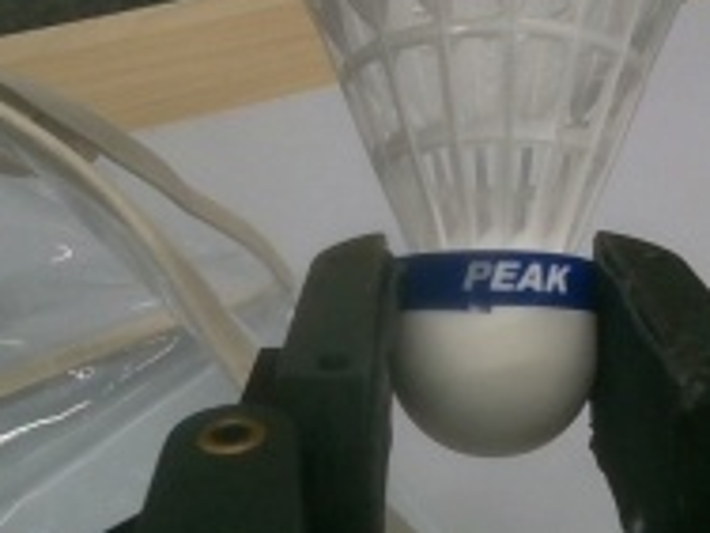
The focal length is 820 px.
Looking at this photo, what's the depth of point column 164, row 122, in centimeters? 44.2 cm.
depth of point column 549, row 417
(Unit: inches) It's 3.6 in away.
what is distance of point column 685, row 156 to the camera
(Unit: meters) 0.442 m, roughly.
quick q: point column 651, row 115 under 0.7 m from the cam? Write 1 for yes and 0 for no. 1
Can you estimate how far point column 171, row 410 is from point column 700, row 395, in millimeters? Looks like 298 mm.
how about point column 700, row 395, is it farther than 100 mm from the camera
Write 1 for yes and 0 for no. 0
